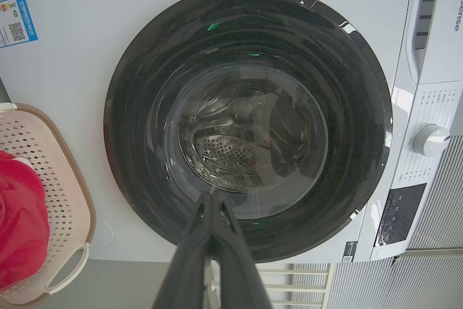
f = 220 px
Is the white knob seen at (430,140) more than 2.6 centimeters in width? Yes
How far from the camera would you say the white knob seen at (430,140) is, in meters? 0.334 meters
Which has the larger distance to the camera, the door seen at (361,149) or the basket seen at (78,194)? The basket
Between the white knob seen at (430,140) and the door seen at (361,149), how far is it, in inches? 4.5 inches
